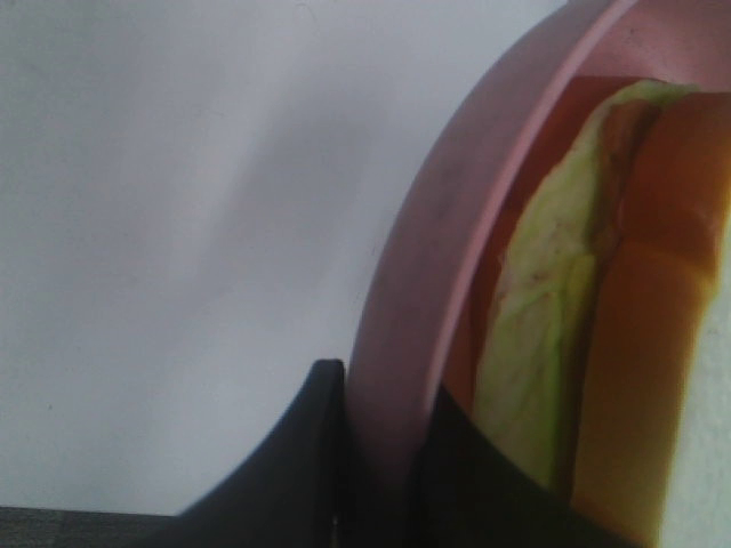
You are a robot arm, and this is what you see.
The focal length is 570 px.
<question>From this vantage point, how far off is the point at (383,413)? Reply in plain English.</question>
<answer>Measured from the camera, the point at (383,413) is 3.4in away.</answer>
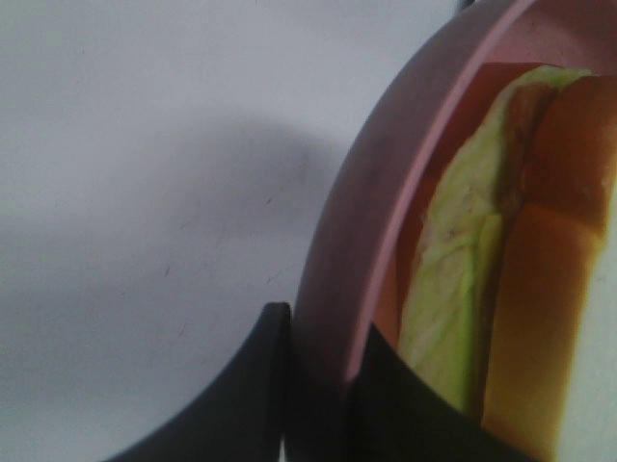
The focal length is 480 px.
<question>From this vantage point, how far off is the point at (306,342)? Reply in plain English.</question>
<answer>Measured from the camera, the point at (306,342) is 3.5in away.</answer>
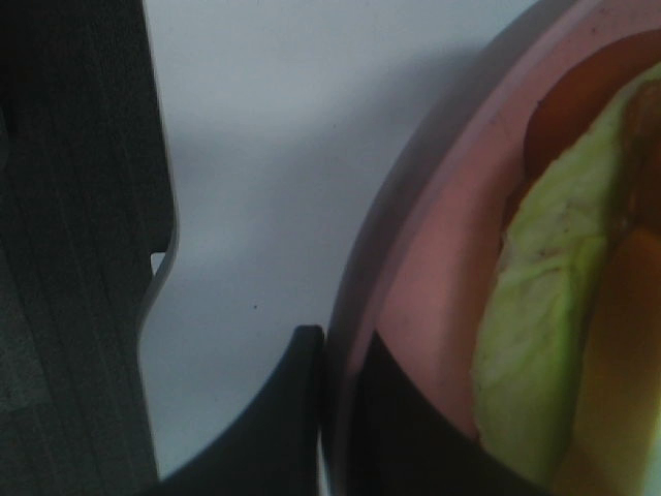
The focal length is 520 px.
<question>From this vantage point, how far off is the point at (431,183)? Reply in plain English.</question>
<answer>Measured from the camera, the point at (431,183) is 3.2in away.</answer>
